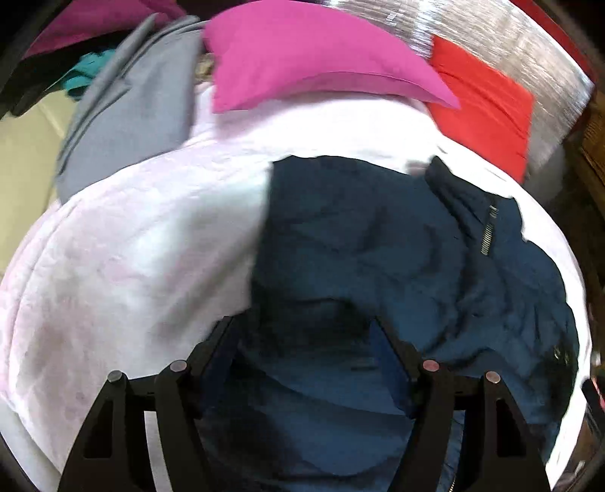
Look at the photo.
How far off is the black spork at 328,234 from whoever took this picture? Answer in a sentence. I don't see any black spork in this image.
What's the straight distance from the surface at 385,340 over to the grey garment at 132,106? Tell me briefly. About 0.432 m apart.
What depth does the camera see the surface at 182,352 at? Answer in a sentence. It's 0.154 m away.
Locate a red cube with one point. I don't see the red cube anywhere in the frame.
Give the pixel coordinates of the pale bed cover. 132,246
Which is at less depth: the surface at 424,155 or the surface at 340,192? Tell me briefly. Should be the surface at 340,192.
